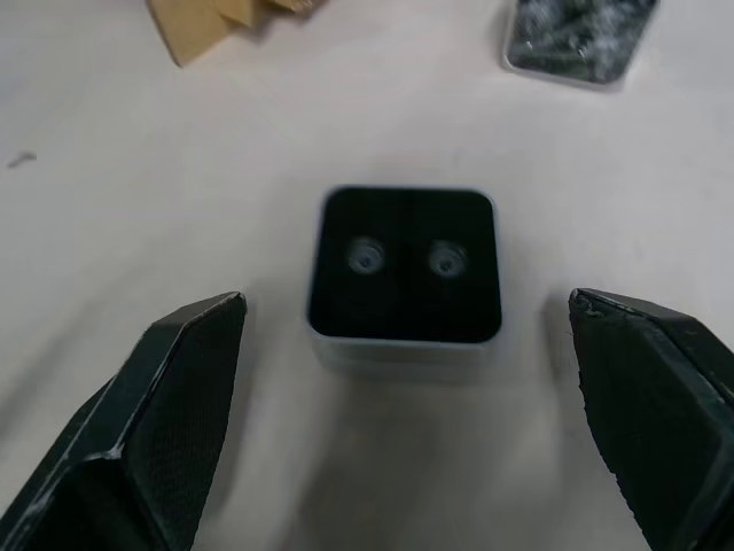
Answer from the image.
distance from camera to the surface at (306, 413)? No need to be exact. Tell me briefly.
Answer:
Roughly 4 inches from the viewpoint.
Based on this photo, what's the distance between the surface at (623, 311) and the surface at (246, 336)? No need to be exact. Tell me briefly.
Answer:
Approximately 3 inches.
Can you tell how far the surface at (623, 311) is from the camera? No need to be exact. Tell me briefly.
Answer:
3 inches, roughly.
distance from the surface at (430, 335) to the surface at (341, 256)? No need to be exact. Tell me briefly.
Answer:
Just about 1 inch.
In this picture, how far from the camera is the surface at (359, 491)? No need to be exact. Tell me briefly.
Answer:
Estimated at 4 inches.
